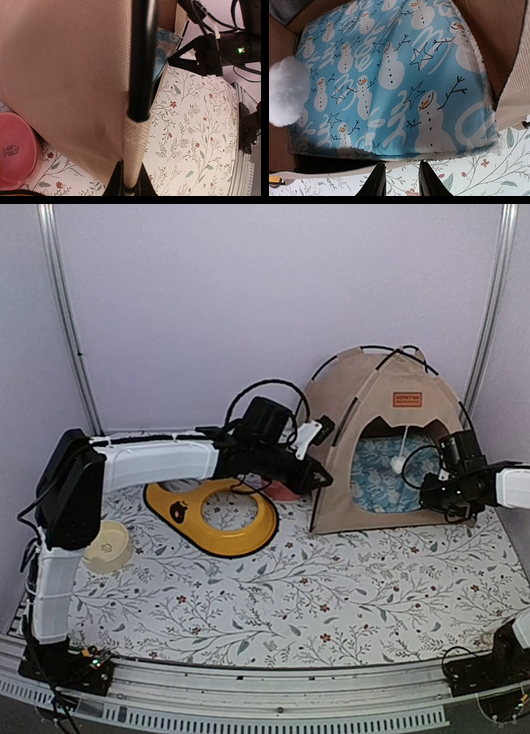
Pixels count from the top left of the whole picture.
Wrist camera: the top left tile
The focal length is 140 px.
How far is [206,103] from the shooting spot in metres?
0.362

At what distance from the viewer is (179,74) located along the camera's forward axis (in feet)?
1.267

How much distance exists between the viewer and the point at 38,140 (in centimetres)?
18.6

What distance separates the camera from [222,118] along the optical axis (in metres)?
0.354

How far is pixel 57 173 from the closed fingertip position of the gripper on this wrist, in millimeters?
170

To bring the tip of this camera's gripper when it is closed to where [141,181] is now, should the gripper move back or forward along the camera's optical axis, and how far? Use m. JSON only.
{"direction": "back", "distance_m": 0.028}

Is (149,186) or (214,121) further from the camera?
(214,121)

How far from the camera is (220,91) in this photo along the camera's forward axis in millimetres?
415

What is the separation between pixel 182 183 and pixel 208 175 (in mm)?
80

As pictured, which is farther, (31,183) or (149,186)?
(31,183)

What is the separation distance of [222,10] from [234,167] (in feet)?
1.615

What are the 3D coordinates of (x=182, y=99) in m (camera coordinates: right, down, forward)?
(0.137, 0.009, 0.342)

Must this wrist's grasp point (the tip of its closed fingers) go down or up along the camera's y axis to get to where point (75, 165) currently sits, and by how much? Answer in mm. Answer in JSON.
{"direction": "down", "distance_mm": 66}

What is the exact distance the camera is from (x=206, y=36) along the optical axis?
0.572 feet

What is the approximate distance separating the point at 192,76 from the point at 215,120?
0.152 metres

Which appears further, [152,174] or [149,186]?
[152,174]

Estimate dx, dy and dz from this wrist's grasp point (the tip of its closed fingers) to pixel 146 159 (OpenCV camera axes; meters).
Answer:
(0.032, 0.067, 0.149)

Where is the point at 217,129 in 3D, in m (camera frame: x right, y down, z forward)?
(0.248, 0.094, 0.327)

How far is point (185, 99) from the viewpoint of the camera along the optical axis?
1.132 ft

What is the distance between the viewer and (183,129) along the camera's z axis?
0.975 feet

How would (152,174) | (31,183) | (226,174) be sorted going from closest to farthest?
(31,183), (152,174), (226,174)

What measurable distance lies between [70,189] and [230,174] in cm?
38.7

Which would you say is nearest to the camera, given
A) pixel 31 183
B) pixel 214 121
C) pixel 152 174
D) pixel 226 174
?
pixel 31 183

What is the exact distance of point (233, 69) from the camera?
0.464 meters

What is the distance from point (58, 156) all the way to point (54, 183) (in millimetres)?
50

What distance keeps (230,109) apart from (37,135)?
0.536 metres

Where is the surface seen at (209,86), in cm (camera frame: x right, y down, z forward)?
(26.6, -3.1, 40.6)
